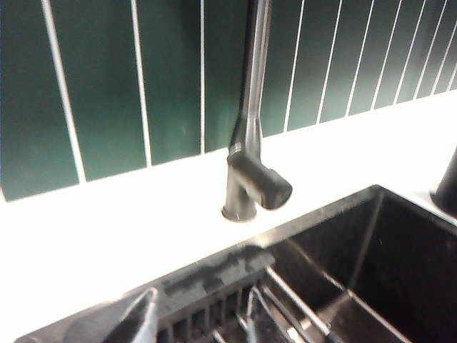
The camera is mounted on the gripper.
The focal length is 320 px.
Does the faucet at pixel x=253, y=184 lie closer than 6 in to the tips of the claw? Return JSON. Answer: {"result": false}
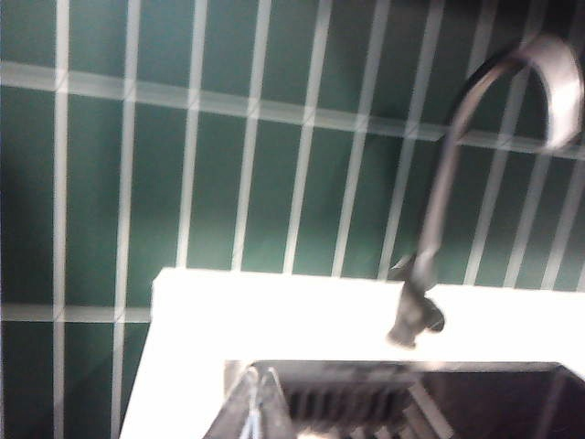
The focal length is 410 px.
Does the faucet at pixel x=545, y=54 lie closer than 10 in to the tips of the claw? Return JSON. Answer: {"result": false}
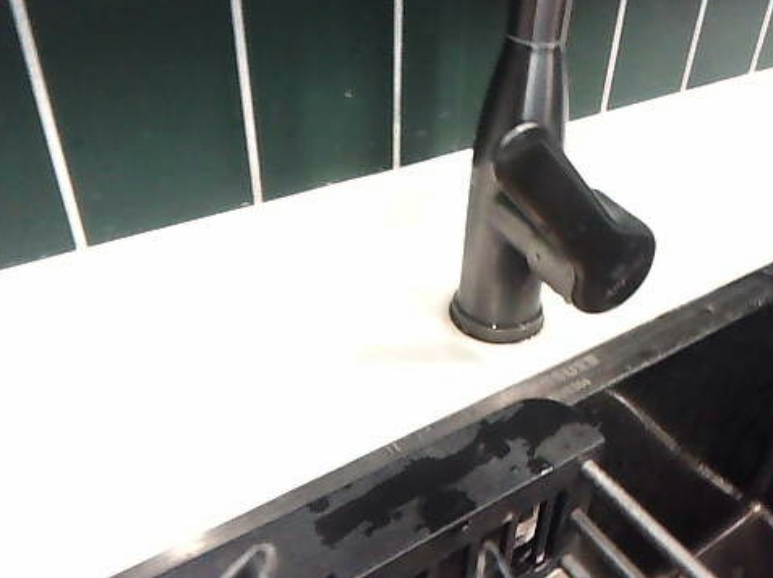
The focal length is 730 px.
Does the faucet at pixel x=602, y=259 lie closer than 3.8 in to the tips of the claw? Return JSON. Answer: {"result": false}
